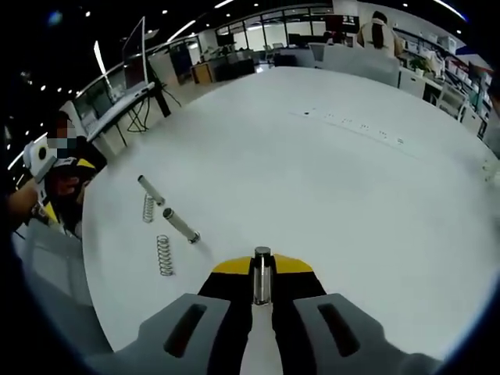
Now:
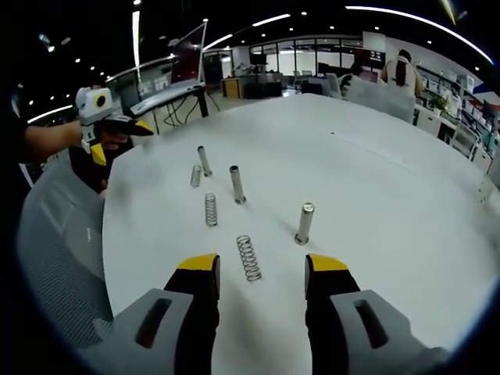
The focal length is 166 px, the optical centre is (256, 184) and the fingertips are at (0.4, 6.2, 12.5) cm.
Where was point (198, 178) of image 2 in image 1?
[151, 209]
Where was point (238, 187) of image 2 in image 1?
[184, 229]
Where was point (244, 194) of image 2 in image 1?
[195, 232]
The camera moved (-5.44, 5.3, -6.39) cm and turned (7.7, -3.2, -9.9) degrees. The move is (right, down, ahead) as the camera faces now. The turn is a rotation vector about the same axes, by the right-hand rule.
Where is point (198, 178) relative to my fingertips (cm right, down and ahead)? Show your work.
Match in image 1: (151, 209)
Lens distortion: too large to triangulate
Estimated depth ≈ 29.2 cm
Right of the camera ≈ -10.6 cm
Down from the camera ≈ -1.1 cm
From the fingertips = (right, down, depth) - fingertips = (-10.6, -1.1, 29.2) - (0.4, 6.2, 12.5) = (-11.0, -7.3, 16.7) cm
Between the fingers? no
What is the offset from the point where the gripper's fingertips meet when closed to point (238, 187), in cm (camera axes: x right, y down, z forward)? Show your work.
Match in image 1: (184, 229)
Lens distortion: too large to triangulate
Estimated depth ≈ 22.3 cm
Right of the camera = (x - centre x) * depth / focal length = (238 - 256) * 22.3 / 166 = -2.4 cm
Down from the camera = (y - centre y) * depth / focal length = (187 - 184) * 22.3 / 166 = 0.4 cm
From the fingertips = (right, down, depth) - fingertips = (-2.4, 0.4, 22.3) - (0.4, 6.2, 12.5) = (-2.8, -5.8, 9.8) cm
Between the fingers? no
